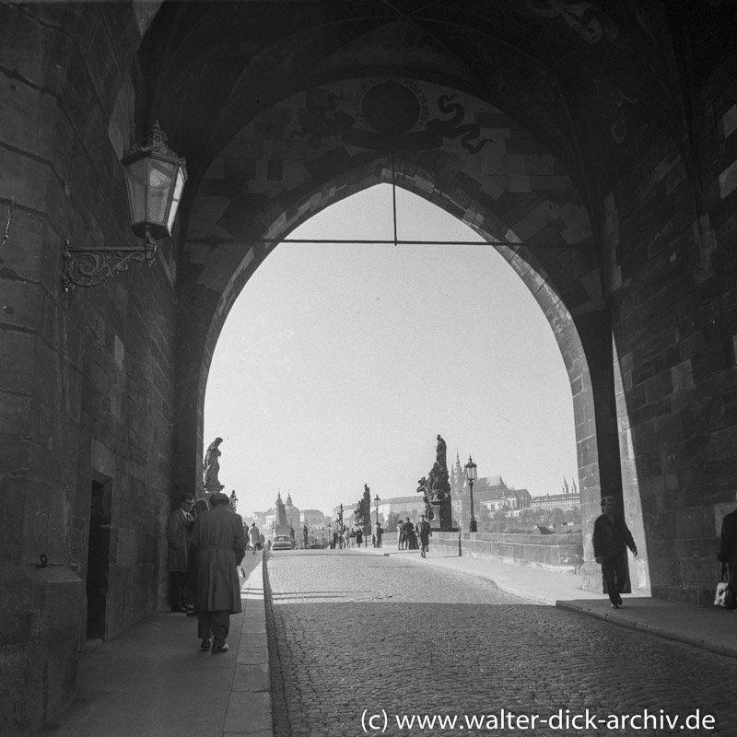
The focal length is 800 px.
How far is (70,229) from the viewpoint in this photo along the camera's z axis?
197 inches

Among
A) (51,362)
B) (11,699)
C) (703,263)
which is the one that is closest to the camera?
(11,699)

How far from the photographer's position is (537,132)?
12.3 metres

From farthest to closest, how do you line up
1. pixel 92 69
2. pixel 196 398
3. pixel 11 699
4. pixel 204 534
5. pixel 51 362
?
pixel 196 398
pixel 204 534
pixel 92 69
pixel 51 362
pixel 11 699

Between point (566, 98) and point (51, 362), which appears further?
point (566, 98)

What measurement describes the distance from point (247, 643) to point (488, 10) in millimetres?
8603

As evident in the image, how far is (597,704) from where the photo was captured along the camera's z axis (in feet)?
14.5

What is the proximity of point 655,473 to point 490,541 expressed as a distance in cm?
1177

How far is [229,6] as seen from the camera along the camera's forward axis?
9.59m

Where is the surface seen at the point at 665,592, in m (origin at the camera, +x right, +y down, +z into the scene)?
(3.65, 2.75, 9.83)

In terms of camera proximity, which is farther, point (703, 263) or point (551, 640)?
point (703, 263)

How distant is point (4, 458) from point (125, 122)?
4619 mm

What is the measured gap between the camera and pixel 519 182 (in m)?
12.3

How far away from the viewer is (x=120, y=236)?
714 cm

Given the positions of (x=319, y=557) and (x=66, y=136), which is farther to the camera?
(x=319, y=557)

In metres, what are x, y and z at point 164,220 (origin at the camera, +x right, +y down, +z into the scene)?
(-1.31, -0.95, 5.15)

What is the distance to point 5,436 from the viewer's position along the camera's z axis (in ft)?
13.2

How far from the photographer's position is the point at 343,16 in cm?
1101

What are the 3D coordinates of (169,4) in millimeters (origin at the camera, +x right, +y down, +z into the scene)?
(-2074, -3806, 8367)

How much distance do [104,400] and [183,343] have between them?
4.71 metres

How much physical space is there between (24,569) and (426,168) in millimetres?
9654

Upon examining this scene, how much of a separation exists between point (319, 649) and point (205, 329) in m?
5.81

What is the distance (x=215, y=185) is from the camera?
38.8 ft
